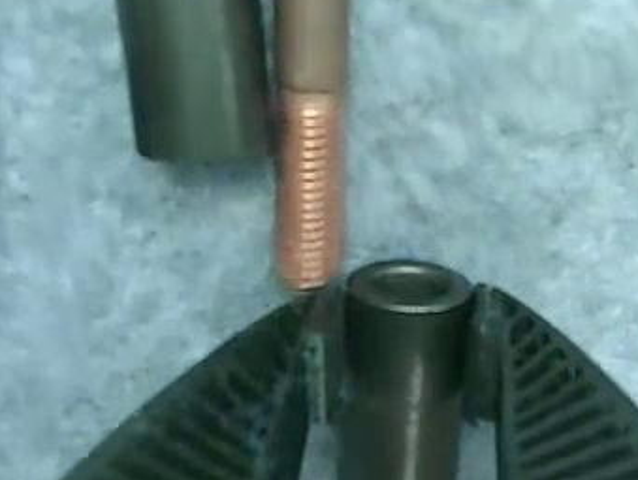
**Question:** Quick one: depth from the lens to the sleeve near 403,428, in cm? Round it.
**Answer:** 11 cm.

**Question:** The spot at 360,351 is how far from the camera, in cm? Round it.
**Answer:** 11 cm.

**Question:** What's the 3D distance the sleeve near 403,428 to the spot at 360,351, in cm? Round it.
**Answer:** 1 cm.

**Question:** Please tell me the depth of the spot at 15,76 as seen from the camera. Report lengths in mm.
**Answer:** 123 mm.

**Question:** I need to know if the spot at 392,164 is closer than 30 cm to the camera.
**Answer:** Yep.

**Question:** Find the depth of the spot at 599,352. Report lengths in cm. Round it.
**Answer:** 13 cm.

